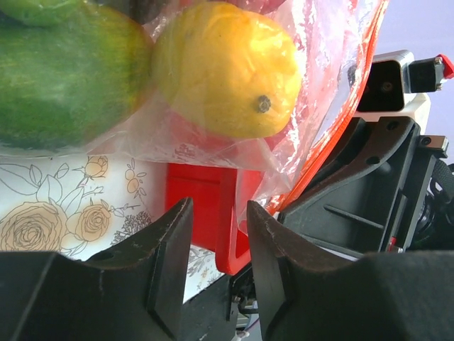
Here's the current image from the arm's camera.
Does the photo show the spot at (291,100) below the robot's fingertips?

No.

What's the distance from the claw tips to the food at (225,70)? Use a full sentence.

The gap between the jaw tips and the food at (225,70) is about 7.7 cm.

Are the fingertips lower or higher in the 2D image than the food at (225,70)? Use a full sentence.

In the 2D image, the fingertips appear lower than the food at (225,70).

